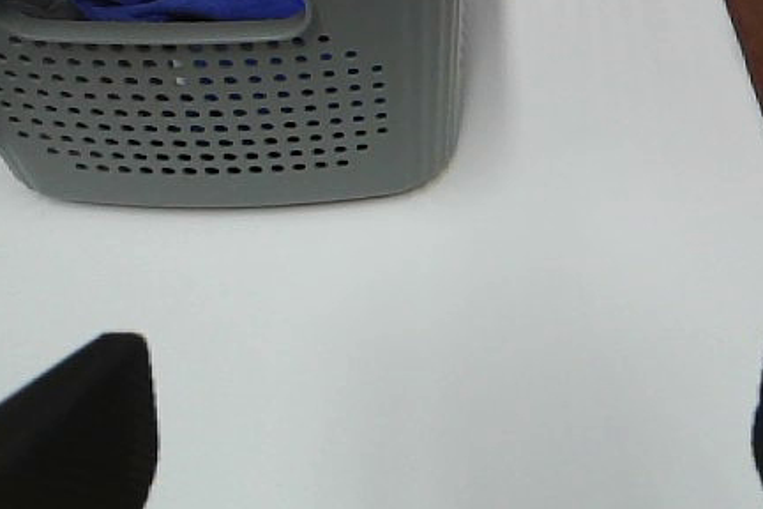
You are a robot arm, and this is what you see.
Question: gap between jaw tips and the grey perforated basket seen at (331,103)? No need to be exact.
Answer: I'd put it at 28 cm.

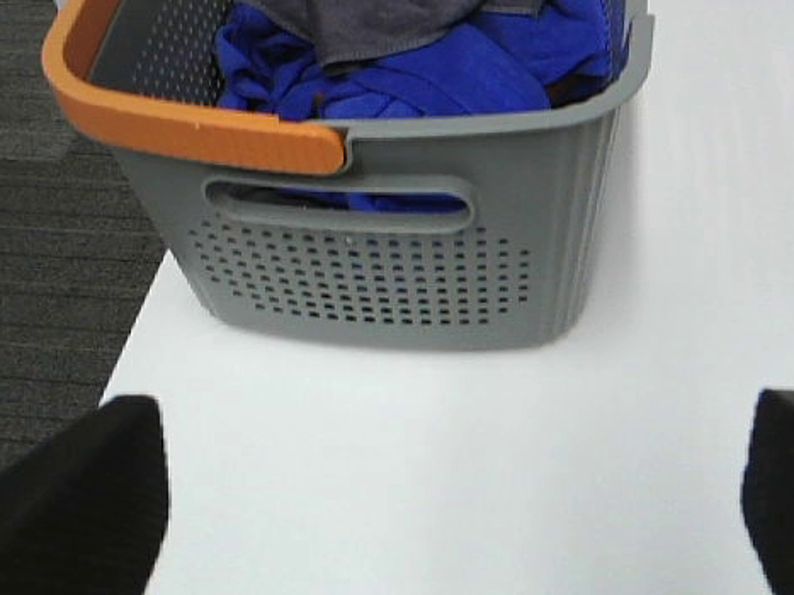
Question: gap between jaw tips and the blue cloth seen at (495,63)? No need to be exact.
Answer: I'd put it at 44 cm.

